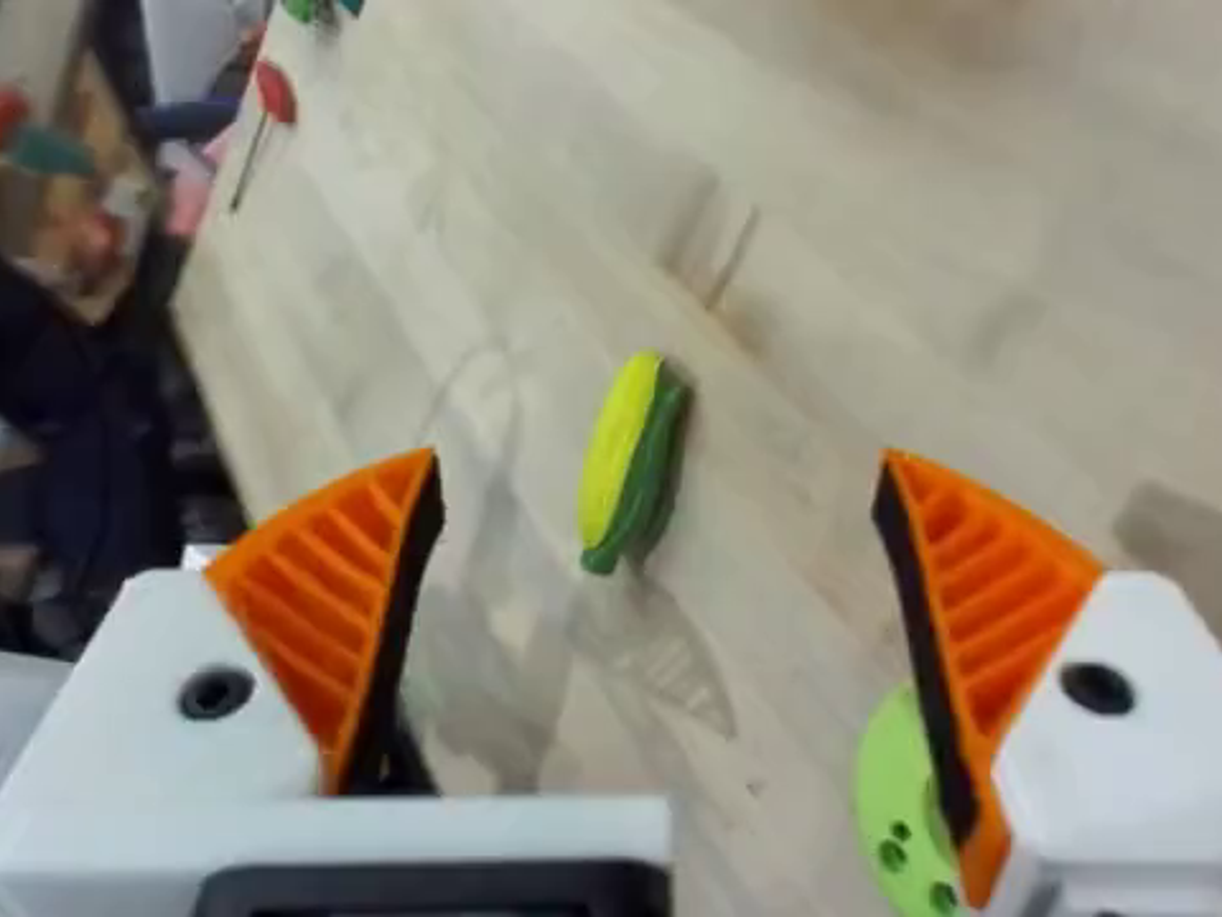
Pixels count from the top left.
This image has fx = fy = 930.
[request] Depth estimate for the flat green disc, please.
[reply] around 28.2 cm
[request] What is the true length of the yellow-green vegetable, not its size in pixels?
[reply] around 9.3 cm
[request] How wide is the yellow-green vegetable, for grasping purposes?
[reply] around 3.9 cm
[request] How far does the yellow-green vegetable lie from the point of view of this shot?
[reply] around 37.2 cm
